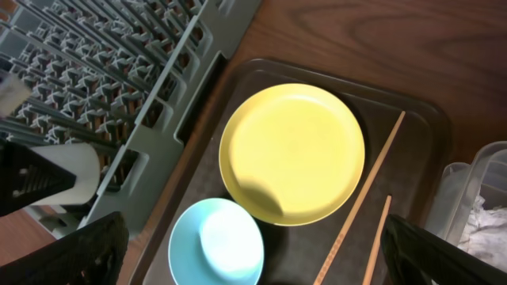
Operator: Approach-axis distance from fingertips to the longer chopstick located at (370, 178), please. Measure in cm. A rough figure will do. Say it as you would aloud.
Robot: Nineteen centimetres
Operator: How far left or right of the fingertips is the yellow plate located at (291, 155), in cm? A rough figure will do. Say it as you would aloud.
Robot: Right: five centimetres
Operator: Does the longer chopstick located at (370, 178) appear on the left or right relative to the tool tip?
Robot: Right
